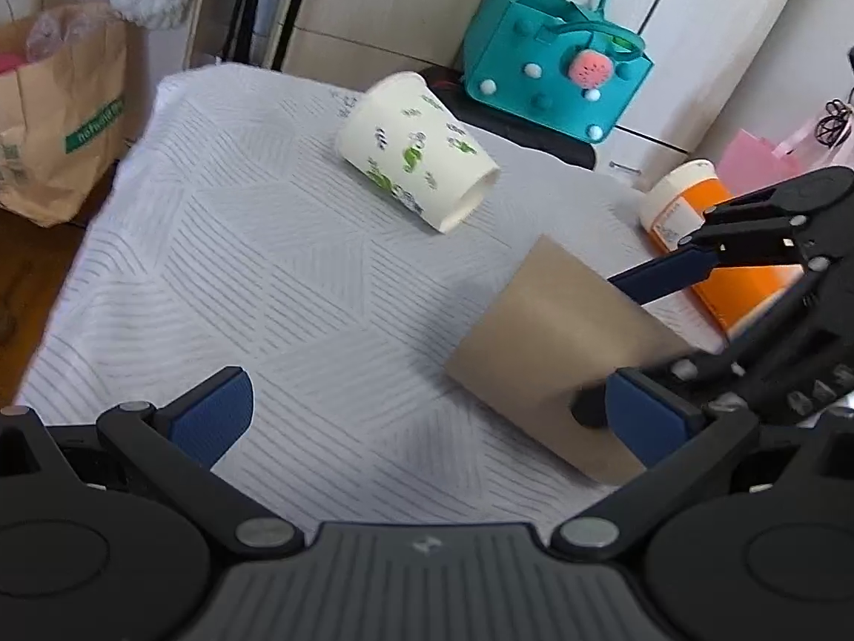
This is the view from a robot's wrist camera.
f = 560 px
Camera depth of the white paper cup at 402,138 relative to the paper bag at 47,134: closer.
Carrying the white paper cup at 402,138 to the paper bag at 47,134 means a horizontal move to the left in the frame.
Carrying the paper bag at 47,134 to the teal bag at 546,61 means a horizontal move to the right in the frame.
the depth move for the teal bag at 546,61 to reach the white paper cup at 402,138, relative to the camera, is closer
